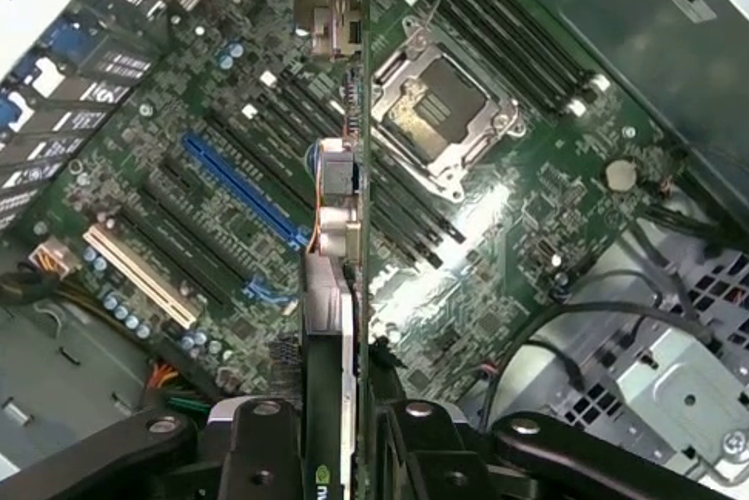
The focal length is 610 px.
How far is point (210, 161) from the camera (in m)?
0.370
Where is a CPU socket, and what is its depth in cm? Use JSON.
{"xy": [435, 118], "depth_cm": 37.2}
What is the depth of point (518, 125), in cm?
37.4
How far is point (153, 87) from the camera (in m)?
0.372
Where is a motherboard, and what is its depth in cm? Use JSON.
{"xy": [517, 161], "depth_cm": 37.6}
